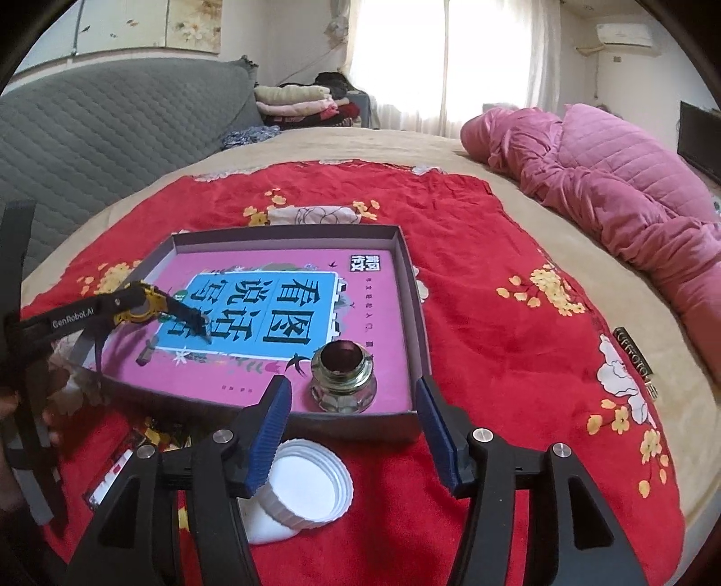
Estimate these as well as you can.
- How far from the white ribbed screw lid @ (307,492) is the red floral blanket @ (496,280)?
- about 28.0 centimeters
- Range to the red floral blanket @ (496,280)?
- about 28.7 centimeters
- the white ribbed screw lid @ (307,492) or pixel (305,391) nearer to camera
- the white ribbed screw lid @ (307,492)
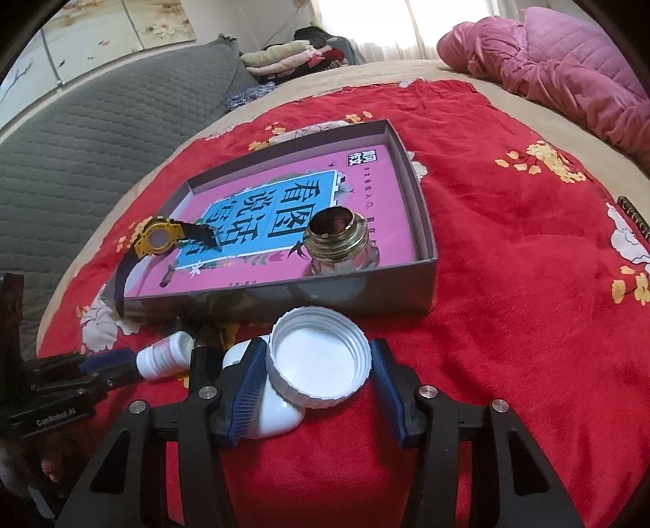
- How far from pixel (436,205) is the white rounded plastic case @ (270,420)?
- about 17.7 centimeters
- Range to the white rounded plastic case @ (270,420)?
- about 10.4 centimeters
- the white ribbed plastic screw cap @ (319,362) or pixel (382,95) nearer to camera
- the white ribbed plastic screw cap @ (319,362)
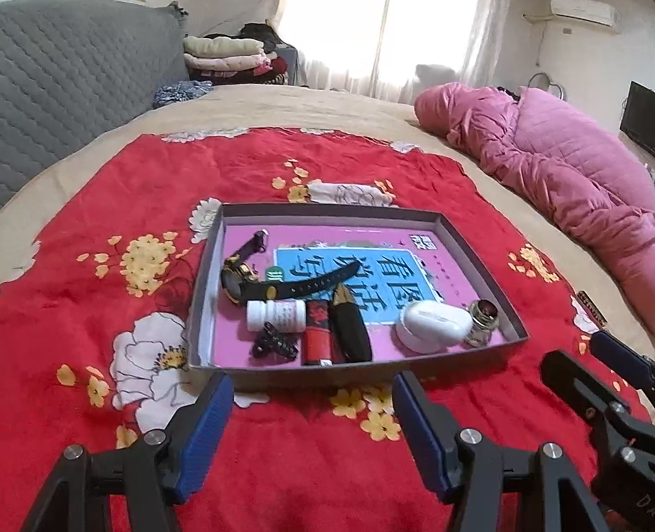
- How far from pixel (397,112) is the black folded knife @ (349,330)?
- about 140.4 centimeters
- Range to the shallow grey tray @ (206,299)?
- about 24.8 centimeters
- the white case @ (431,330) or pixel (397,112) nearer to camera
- the white case @ (431,330)
